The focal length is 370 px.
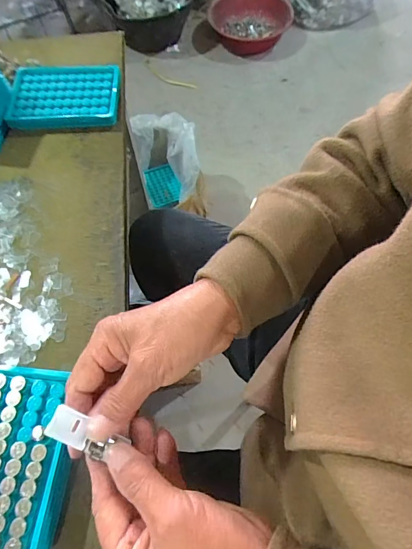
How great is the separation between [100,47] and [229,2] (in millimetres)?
1516

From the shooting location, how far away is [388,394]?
0.20 m

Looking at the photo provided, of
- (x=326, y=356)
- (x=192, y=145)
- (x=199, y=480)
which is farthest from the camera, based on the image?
(x=192, y=145)

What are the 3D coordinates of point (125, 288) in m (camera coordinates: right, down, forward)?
(-0.079, 0.014, 0.365)

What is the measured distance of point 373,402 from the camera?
0.20 metres

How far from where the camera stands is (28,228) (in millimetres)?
395

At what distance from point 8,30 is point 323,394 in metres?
1.93

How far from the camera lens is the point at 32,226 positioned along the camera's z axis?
0.40 metres

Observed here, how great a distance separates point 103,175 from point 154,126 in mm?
651

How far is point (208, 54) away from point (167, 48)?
18.2cm

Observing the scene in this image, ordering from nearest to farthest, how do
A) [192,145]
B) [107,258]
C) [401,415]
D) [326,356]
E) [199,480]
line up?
1. [401,415]
2. [326,356]
3. [107,258]
4. [199,480]
5. [192,145]

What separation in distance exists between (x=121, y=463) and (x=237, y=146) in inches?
52.81

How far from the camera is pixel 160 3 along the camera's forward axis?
152.2 cm

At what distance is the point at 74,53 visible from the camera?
1.812ft

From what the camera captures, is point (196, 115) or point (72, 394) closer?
point (72, 394)

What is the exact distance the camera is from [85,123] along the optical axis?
17.89 inches

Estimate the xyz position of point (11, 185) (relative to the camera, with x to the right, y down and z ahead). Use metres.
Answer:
(-0.218, -0.099, 0.420)

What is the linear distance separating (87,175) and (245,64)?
1.47 metres

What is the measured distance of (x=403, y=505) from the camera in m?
0.16

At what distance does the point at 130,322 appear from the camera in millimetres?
250

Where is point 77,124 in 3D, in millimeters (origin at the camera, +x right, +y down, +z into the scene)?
(-156, -182, 455)

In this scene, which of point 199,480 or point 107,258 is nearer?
point 107,258

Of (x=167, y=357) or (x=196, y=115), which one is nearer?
(x=167, y=357)
